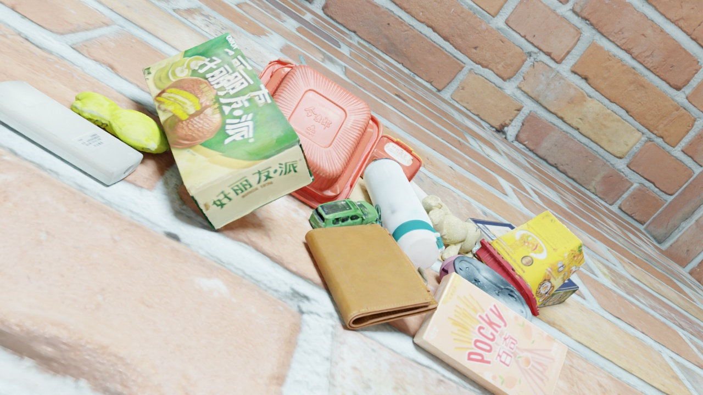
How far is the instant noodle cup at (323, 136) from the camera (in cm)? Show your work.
Opposite edges: (278, 58), (318, 205)
Physical span ~ 19.5 cm
Span in pixels = sqrt((318 - 278)**2 + (205 - 58)**2) = 152 px
Focal length ~ 500 px
Depth = focal length * physical span / span in pixels = 500 * 19.5 / 152 = 64.1 cm
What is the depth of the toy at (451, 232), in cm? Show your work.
Opposite edges: (432, 195), (453, 255)
Physical span ~ 9.9 cm
Span in pixels = sqrt((453 - 432)**2 + (255 - 195)**2) = 64 px
Depth = focal length * physical span / span in pixels = 500 * 9.9 / 64 = 77.3 cm
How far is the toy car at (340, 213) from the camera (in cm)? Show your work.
Opposite edges: (309, 219), (378, 213)
Physical span ~ 8.7 cm
Span in pixels = sqrt((378 - 309)**2 + (219 - 213)**2) = 69 px
Depth = focal length * physical span / span in pixels = 500 * 8.7 / 69 = 63.0 cm
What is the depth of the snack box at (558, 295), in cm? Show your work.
Opposite edges: (469, 218), (566, 299)
Physical span ~ 22.7 cm
Span in pixels = sqrt((566 - 469)**2 + (299 - 218)**2) = 126 px
Depth = focal length * physical span / span in pixels = 500 * 22.7 / 126 = 90.1 cm
